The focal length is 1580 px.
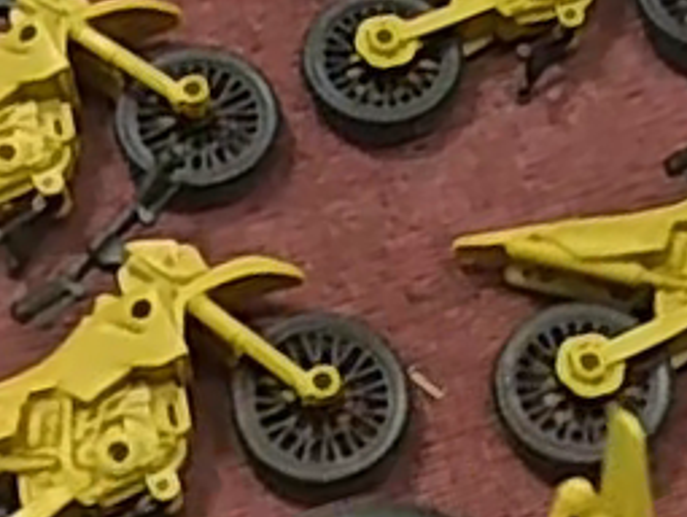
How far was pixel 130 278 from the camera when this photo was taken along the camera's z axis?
33.4 cm

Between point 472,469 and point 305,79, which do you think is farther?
point 305,79

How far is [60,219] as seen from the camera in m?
0.357

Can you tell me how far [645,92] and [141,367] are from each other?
5.60 inches

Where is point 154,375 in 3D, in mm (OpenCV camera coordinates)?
(-39, 24, 326)

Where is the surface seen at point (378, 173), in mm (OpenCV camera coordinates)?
(8, -20, 368)

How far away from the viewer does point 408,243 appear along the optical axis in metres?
0.360

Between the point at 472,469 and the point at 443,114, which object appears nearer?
the point at 472,469

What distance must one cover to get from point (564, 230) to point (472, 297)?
1.04 inches

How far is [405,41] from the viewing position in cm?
36.7

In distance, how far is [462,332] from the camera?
1.149ft

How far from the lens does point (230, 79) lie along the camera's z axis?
36.9cm

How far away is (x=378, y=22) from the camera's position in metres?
0.368

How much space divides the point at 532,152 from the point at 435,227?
0.031m

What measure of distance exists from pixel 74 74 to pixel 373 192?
0.243 feet

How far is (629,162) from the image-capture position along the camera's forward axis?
1.219ft

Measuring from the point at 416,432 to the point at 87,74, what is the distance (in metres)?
0.114

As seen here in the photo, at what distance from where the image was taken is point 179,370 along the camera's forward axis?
32.6 cm

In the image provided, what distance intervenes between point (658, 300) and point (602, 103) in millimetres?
60

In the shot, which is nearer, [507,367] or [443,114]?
[507,367]

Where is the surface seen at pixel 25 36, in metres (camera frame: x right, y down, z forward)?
(-0.072, -0.050, 0.360)
